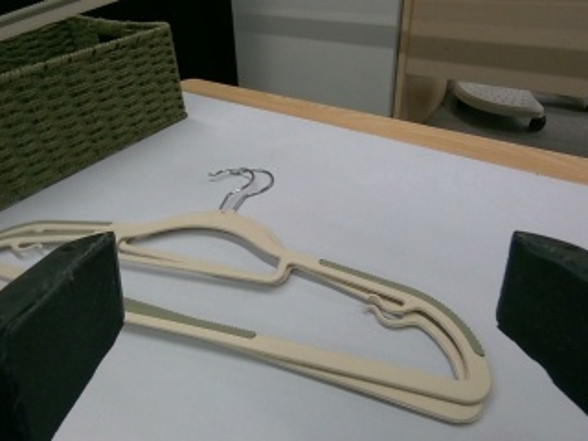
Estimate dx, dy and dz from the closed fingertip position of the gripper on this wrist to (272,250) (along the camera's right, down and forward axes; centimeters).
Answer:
(-2.0, 1.8, 20.7)

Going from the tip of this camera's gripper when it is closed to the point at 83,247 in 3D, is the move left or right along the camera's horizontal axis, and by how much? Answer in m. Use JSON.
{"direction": "left", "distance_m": 0.045}

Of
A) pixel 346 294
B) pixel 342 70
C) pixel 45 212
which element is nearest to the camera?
pixel 346 294

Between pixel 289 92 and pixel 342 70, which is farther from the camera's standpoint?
pixel 289 92

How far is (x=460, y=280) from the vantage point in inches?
11.37

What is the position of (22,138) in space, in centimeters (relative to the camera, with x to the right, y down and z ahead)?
(-27.3, -8.2, 38.5)

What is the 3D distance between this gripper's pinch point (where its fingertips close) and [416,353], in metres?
0.167

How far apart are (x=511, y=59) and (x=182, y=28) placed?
1.071 m

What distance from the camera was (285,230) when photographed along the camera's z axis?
1.129 ft

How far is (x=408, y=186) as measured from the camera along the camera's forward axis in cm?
38.7

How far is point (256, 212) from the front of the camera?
1.204 feet

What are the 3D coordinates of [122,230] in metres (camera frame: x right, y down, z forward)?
(-0.154, 0.009, 0.350)

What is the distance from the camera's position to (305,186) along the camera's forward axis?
39.5cm

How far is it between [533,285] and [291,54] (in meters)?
1.669

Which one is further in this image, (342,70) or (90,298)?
(342,70)

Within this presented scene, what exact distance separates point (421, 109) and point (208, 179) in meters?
1.552

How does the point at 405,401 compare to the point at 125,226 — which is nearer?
the point at 405,401

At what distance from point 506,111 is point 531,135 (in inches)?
5.63

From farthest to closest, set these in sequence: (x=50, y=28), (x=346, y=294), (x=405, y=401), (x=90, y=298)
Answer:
(x=50, y=28)
(x=346, y=294)
(x=405, y=401)
(x=90, y=298)

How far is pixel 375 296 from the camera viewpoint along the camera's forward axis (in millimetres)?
277

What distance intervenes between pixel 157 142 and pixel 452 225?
35.6 cm

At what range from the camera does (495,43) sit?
128.5 cm

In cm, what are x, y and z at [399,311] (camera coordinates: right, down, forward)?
(6.9, 6.0, 26.6)

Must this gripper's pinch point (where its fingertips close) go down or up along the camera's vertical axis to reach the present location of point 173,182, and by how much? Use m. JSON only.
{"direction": "up", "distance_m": 0.046}

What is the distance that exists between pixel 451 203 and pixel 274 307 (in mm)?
191

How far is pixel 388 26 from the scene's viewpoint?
1385 mm

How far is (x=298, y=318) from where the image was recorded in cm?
26.9
